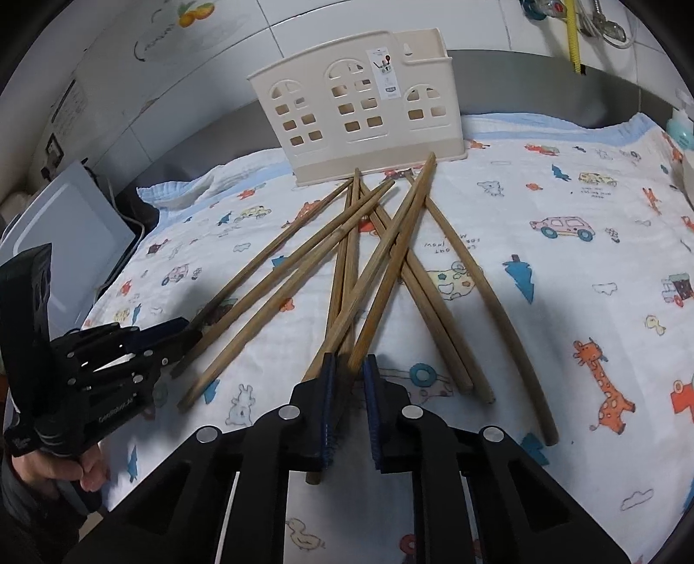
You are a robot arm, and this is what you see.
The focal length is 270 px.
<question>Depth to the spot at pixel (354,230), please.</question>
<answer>approx. 19.6 centimetres</answer>
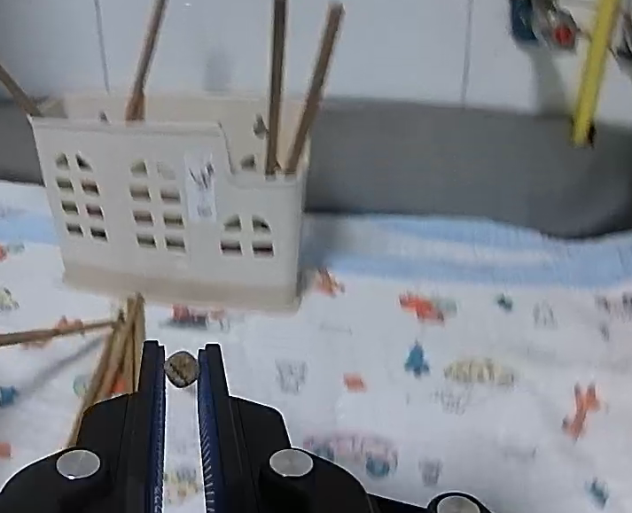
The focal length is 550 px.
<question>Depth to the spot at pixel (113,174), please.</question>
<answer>approx. 34.5 centimetres</answer>
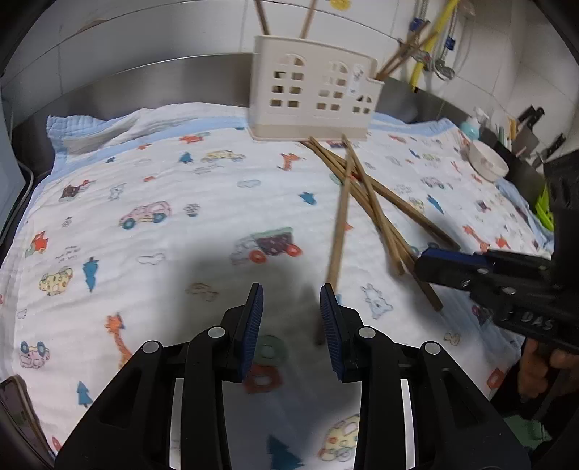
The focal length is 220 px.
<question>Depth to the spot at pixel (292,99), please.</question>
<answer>approx. 24.5 centimetres</answer>
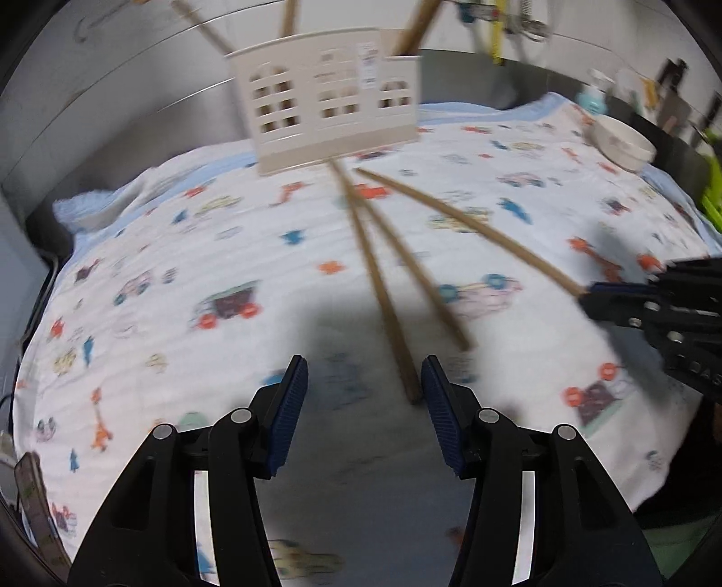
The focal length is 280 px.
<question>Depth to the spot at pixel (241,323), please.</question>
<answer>approx. 15.1 centimetres</answer>
